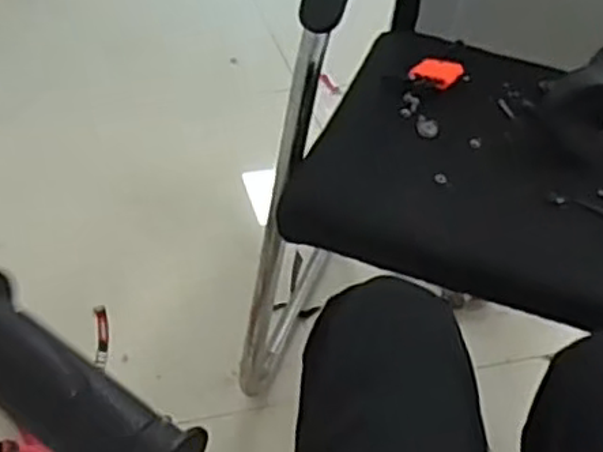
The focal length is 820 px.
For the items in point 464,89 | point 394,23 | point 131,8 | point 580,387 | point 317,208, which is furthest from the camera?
point 131,8

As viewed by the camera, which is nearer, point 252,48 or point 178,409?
point 178,409

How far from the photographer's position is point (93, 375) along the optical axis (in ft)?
0.739

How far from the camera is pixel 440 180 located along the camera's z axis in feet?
2.837

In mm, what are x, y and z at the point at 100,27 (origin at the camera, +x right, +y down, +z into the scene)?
(-475, -467, 1905)

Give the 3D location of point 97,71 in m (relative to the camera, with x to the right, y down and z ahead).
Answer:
(-0.461, -0.349, 1.826)

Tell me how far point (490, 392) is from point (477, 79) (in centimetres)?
45.3

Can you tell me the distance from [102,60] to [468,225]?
1.242 meters

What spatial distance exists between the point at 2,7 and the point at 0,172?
20.54 inches

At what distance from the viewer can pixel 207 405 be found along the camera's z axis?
1203 mm

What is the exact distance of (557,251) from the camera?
32.49 inches

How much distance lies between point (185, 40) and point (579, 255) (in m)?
1.291

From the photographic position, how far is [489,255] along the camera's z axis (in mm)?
825

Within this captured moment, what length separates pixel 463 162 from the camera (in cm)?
89.9

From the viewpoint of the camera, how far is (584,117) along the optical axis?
99.9cm

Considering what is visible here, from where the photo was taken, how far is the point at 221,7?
195.0cm

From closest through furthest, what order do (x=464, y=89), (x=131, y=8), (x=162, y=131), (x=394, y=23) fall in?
(x=464, y=89) < (x=394, y=23) < (x=162, y=131) < (x=131, y=8)

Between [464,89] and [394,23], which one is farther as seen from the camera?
[394,23]

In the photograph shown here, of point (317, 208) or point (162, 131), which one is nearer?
point (317, 208)

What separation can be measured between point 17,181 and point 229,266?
51.6 cm

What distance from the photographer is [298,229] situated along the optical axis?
86.3 centimetres

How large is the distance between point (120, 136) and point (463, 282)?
110.4 centimetres

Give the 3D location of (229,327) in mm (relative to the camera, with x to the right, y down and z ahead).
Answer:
(-115, 161, 1296)
